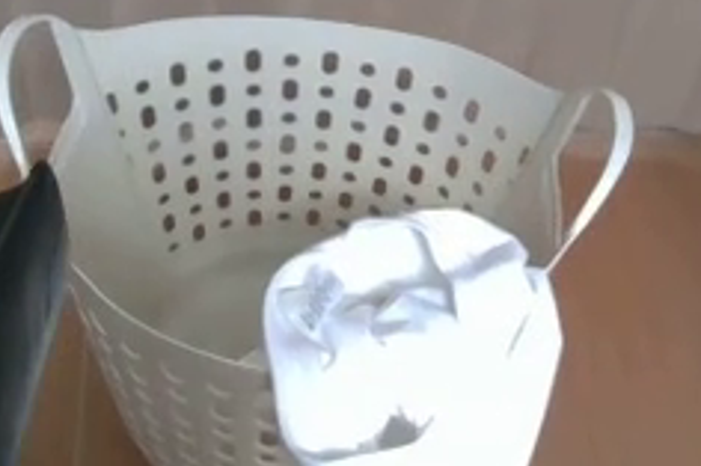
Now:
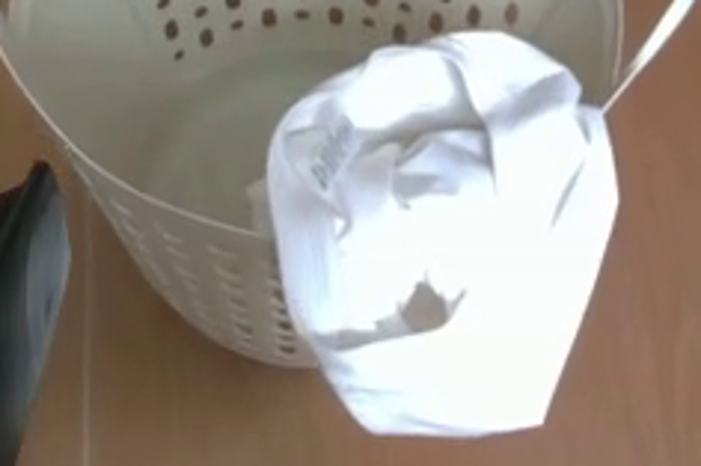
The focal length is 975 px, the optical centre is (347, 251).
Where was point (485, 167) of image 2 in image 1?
[448, 312]
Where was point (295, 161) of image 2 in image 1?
[287, 311]
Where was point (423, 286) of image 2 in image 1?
[396, 418]
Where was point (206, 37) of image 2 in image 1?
[198, 232]
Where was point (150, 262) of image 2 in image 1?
[147, 414]
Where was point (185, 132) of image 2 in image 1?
[175, 315]
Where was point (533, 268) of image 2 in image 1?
[490, 396]
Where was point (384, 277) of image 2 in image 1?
[363, 404]
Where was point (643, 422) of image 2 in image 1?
out of view
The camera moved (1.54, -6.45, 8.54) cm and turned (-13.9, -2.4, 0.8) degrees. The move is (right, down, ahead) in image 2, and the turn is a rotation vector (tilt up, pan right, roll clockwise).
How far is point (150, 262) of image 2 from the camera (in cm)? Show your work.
Same point in image 1: (147, 414)
Lens distortion: small
Corrected for the turn = (147, 414) rotated by (13.9, 2.4, -0.8) degrees = (192, 178)
Disparity in y = 178 - 262 = -84 px
Pixels from centre = 178 - 251 = -73 px
Depth = (focal length × move down - pixels from centre × move ahead) / disparity = (975 × (-6.45) - (-73) × 8.54) / (-84) = (-6288.75 - (-623.42)) / (-84) = -5665.33 / (-84) = 67.4 cm
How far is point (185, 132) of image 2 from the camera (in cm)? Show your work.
Same point in image 1: (175, 315)
Lens distortion: small
Corrected for the turn = (175, 315) rotated by (13.9, 2.4, -0.8) degrees = (214, 79)
Disparity in y = 79 - 132 = -53 px
Pixels from centre = 79 - 251 = -172 px
Depth = (focal length × move down - pixels from centre × move ahead) / disparity = (975 × (-6.45) - (-172) × 8.54) / (-53) = (-6288.75 - (-1468.88)) / (-53) = -4819.87 / (-53) = 90.9 cm
